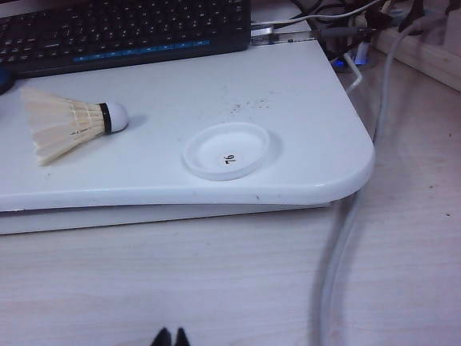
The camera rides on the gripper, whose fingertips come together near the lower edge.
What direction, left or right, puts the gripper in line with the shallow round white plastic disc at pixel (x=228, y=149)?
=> right
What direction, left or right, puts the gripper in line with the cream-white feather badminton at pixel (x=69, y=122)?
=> left
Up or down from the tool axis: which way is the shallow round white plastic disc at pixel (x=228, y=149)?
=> down
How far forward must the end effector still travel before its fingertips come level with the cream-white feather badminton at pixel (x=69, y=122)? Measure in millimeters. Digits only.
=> 241
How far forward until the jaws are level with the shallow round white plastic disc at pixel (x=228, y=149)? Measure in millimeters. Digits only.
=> 207
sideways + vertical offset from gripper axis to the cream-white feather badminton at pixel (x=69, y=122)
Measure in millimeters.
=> left by 119, down by 34
